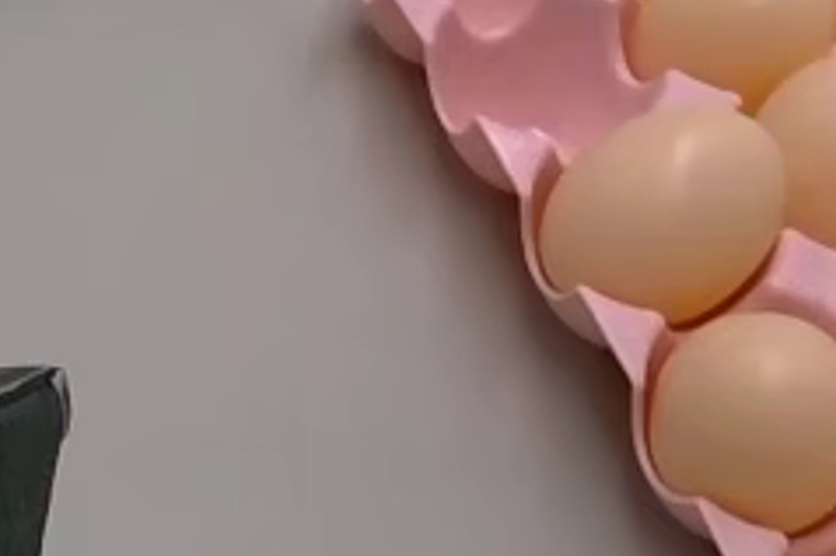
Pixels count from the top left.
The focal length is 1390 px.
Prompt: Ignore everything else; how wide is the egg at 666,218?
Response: Roughly 4.1 centimeters.

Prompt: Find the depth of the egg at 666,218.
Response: I'd say 25.0 centimeters.

